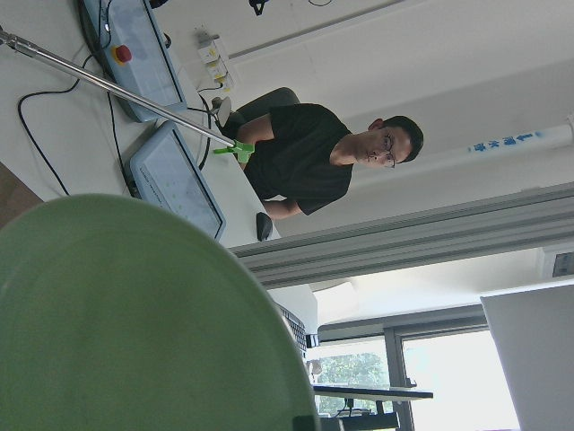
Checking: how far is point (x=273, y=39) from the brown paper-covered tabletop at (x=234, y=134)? No brown paper-covered tabletop in this image.
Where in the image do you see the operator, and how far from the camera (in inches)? (x=315, y=156), 65.1 inches
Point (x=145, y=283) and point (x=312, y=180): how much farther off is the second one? 59.3 inches.
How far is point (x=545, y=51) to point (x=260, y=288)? 105.6 inches.
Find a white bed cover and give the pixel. Not visible.
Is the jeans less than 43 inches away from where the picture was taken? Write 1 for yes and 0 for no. No jeans in this image.
